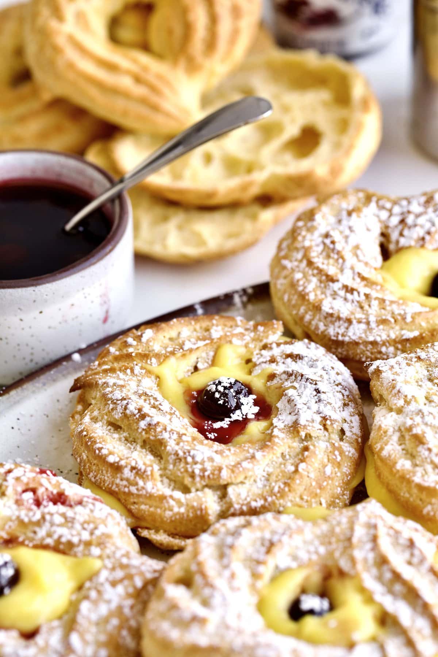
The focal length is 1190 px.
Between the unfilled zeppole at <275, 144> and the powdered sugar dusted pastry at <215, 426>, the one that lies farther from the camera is the unfilled zeppole.
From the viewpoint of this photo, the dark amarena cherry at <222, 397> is 341 millimetres away.
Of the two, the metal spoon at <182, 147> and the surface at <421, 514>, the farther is the metal spoon at <182, 147>.
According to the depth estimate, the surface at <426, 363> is 347 millimetres from the camera.
